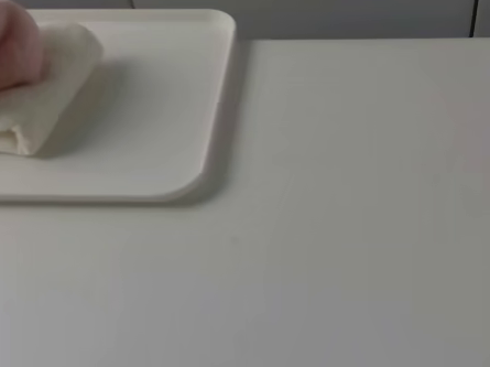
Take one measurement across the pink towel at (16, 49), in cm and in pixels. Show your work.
True size ≈ 6.2 cm
Opposite edges: (16, 4), (16, 85)
Size in the image = 85 - 4 = 81 px
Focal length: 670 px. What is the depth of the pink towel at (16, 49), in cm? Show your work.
Distance = focal length · true size / size in the image = 670 · 6.2 / 81 = 51.3 cm
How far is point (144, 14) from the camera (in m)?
0.64
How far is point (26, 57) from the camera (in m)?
0.54
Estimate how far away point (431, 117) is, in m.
0.56
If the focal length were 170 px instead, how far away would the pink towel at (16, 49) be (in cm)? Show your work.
Distance = focal length · true size / size in the image = 170 · 6.2 / 81 = 13.0 cm
